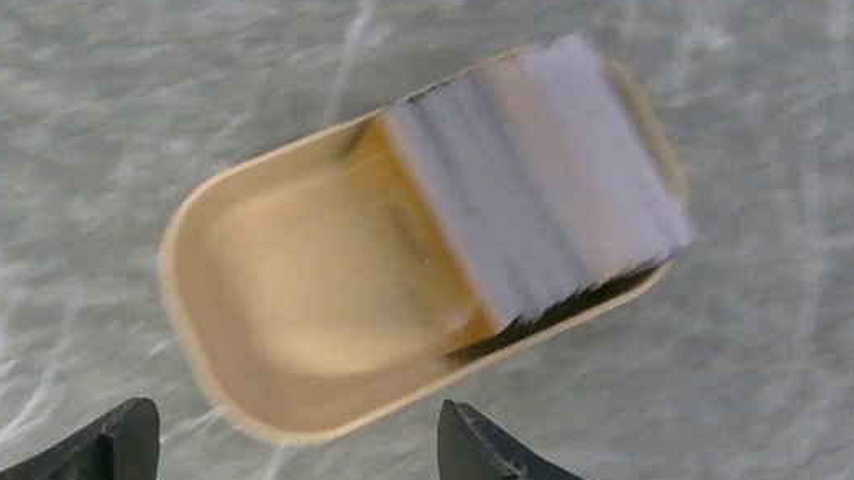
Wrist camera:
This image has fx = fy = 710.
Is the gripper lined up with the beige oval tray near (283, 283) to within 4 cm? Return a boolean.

false

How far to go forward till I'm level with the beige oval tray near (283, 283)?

12.1 cm

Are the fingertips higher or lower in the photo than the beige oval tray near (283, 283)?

lower

